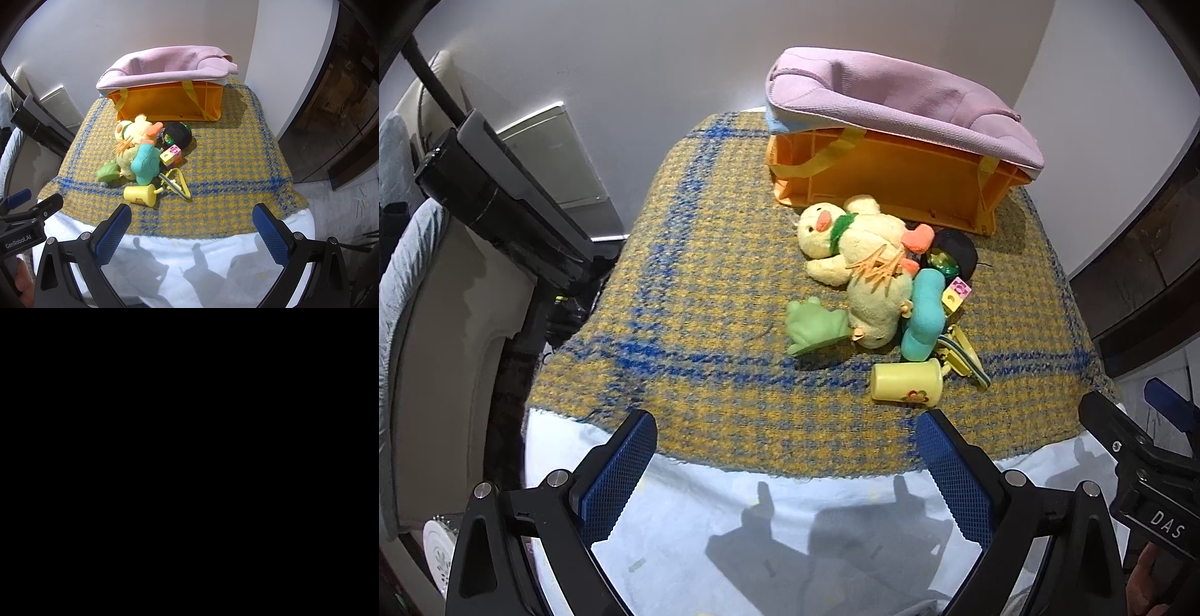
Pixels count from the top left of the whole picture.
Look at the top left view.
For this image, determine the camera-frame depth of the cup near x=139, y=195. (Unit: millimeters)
Approximately 240 mm.
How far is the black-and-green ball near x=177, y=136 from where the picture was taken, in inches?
Approximately 11.1 in.
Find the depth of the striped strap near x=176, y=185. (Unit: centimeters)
Approximately 27.8 cm.
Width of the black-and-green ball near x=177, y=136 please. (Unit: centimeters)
Approximately 5.9 cm.
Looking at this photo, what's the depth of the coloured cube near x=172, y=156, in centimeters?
Approximately 27.4 cm.
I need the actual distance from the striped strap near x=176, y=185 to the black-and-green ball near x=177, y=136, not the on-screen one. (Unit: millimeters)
Approximately 95 mm.
